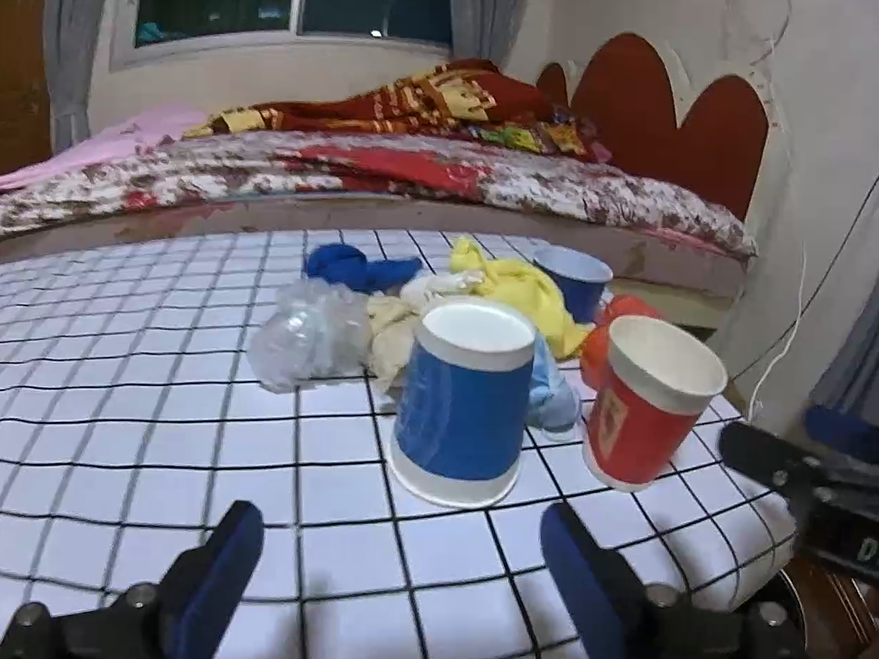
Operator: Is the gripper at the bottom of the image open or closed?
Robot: The gripper is open.
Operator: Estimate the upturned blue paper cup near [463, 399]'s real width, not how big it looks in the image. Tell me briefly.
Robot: About 2.3 in across.
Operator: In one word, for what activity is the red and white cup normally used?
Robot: Drinking
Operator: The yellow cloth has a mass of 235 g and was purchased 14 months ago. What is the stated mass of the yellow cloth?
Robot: The stated mass of the yellow cloth is 235 g.
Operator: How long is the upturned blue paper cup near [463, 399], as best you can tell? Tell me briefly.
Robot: close to 3.8 in
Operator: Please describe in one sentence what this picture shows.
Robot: Blue and red paper cups stand in front of crumpled cloths and clear plastic on a white surface with a black grid pattern, with a bed in the background.
